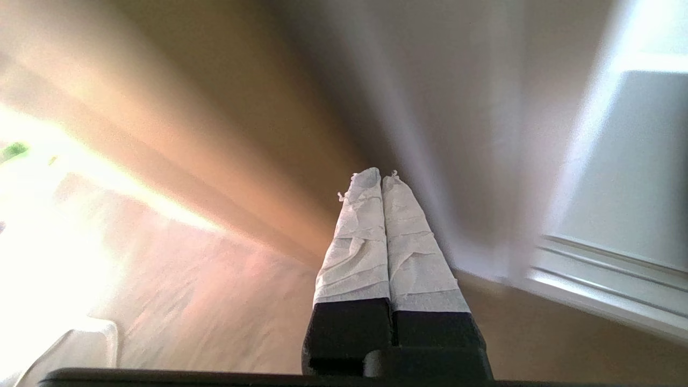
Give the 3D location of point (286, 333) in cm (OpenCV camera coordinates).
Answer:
(-14.2, 32.8, 84.3)

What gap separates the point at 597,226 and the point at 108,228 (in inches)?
56.24

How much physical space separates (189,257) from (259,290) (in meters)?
0.283

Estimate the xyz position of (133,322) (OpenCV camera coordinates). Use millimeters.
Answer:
(-626, 368, 1024)

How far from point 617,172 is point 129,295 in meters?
1.299

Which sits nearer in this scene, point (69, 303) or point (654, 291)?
point (654, 291)

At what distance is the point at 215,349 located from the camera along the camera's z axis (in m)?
0.894

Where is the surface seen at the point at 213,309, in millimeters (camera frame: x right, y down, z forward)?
(-357, 302, 943)

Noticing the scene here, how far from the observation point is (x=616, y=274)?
59.9 cm

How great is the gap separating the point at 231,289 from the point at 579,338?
803mm

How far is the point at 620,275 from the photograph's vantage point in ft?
1.957

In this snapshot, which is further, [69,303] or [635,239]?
[69,303]

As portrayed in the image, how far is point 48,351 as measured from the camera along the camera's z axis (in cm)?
108.7

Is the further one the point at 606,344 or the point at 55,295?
the point at 55,295

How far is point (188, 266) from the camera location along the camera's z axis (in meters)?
1.034

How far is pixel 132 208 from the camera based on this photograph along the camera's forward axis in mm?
1240

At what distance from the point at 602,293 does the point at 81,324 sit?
138.2 centimetres

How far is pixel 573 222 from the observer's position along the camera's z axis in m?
0.650

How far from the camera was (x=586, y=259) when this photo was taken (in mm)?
623

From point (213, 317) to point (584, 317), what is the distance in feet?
2.805

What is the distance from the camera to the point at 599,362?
614 mm
